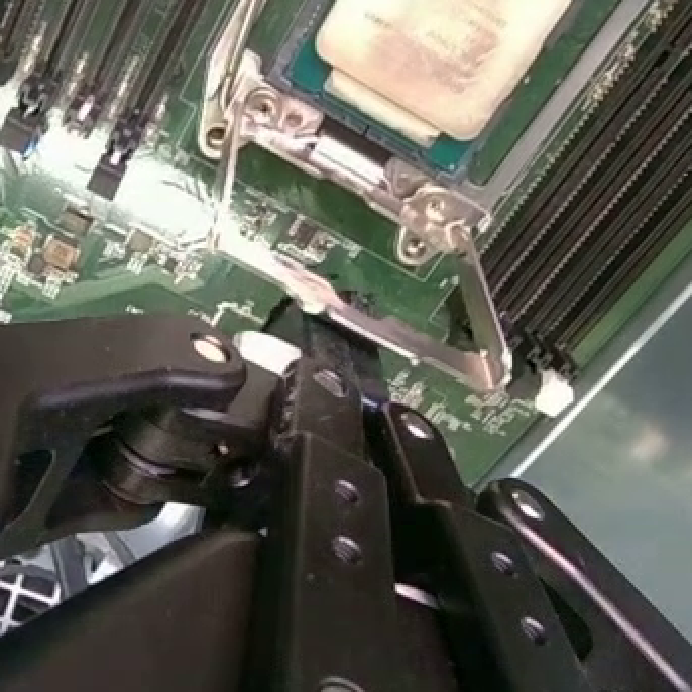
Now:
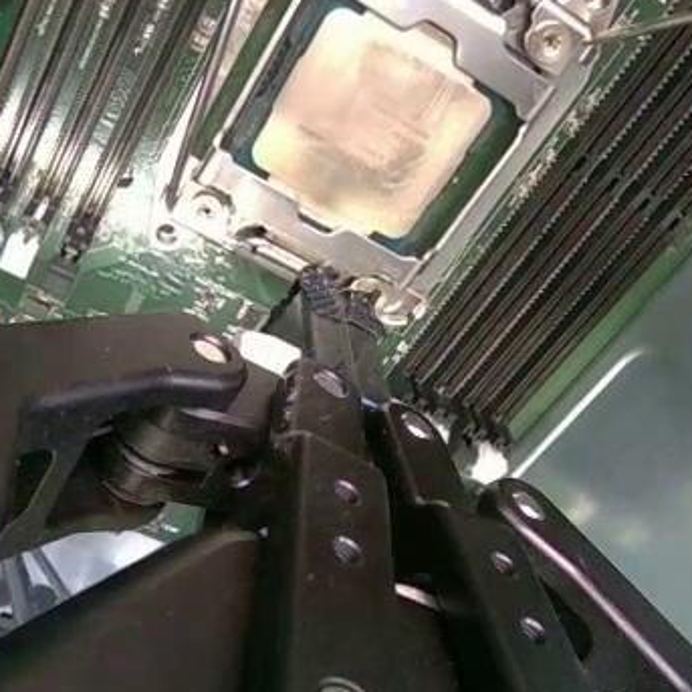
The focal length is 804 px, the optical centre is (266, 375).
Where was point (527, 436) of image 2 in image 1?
[594, 363]
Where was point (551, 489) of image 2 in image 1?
[615, 422]
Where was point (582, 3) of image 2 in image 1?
out of view
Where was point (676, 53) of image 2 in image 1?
out of view
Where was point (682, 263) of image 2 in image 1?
out of view
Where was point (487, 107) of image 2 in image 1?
out of view
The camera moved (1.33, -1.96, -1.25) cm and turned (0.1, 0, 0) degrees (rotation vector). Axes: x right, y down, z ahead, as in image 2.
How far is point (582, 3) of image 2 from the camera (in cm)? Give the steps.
Same point in image 1: out of view, so can't triangulate
Estimated depth ≈ 16.9 cm
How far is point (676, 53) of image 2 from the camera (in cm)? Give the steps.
Same point in image 1: out of view, so can't triangulate
Estimated depth ≈ 17.5 cm
